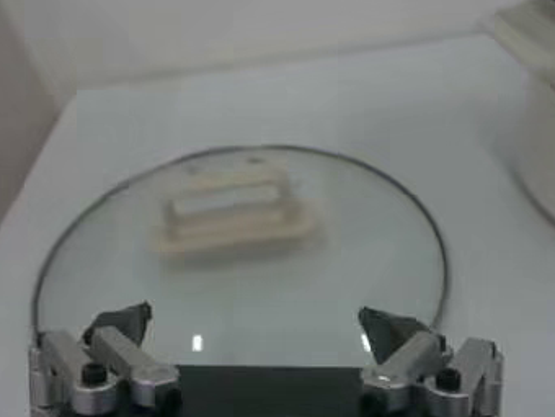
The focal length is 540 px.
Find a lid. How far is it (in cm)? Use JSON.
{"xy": [253, 244], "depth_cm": 38.6}
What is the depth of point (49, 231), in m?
0.438
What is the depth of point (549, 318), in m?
0.302
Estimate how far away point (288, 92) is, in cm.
58.2
